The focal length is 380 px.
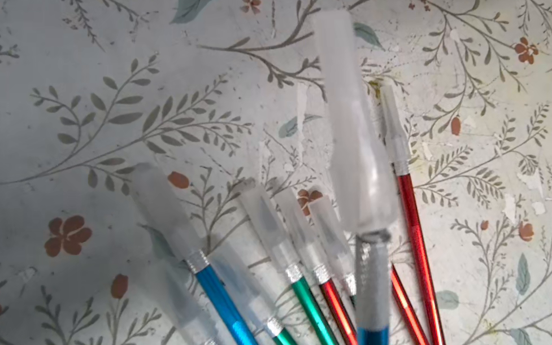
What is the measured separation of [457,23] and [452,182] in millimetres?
96

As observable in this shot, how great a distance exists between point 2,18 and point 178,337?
14.9 cm

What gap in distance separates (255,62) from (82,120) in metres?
0.08

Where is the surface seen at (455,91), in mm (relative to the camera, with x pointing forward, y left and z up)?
(218, -112, 47)

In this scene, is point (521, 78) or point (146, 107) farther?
point (521, 78)

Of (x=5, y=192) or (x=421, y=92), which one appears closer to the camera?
(x=5, y=192)

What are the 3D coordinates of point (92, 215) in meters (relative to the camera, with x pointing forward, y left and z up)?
(0.190, 0.075, -0.018)

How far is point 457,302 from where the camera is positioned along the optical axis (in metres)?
0.20

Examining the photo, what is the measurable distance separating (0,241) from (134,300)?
2.16 inches

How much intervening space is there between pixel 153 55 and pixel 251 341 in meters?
0.13

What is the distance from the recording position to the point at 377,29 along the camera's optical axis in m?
0.21

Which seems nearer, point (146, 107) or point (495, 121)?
point (146, 107)

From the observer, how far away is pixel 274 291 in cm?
19.4

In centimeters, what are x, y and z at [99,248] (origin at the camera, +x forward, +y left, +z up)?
(18.9, 7.2, -3.1)

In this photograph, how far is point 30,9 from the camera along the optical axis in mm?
196

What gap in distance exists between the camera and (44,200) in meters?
0.19

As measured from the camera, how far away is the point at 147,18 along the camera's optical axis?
0.20 meters

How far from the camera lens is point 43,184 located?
0.621 ft

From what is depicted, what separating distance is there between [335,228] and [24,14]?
0.538ft

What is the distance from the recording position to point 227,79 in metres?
0.20

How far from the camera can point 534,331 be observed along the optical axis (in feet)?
0.68
